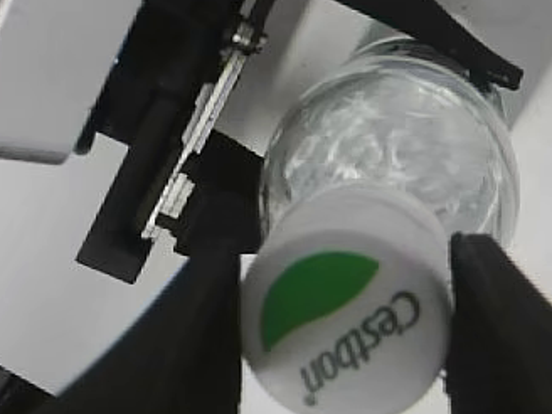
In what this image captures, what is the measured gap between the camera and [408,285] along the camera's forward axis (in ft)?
0.380

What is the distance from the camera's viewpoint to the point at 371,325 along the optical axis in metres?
0.117

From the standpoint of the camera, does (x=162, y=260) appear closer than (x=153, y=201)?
No

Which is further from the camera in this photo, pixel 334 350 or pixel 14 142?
pixel 14 142

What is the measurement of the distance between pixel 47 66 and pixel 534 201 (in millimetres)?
188

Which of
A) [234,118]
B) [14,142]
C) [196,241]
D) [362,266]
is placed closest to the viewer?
[362,266]

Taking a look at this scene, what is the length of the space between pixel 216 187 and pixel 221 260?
0.126m

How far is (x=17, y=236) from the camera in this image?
35.2 cm

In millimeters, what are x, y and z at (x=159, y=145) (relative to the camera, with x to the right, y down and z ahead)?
(-32, -17, 230)

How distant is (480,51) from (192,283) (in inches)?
5.72

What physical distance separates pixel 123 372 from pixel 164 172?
15.7 centimetres

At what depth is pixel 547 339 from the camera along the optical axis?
0.088m

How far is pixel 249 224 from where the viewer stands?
0.768 feet

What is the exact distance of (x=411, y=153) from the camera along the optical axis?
17.2 centimetres

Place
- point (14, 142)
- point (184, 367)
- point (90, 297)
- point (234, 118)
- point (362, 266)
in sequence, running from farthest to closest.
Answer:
point (90, 297), point (234, 118), point (14, 142), point (362, 266), point (184, 367)

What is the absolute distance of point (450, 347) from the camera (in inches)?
4.49

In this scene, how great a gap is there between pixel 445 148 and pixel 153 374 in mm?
103

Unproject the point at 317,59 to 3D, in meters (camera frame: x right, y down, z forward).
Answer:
(0.014, -0.052, 0.290)

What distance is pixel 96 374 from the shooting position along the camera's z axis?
0.289ft

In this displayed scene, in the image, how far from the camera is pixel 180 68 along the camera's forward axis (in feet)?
0.674

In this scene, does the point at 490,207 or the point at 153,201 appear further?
the point at 153,201

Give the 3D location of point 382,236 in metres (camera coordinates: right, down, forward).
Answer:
(0.015, 0.004, 0.117)

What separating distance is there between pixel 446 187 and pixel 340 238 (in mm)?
62
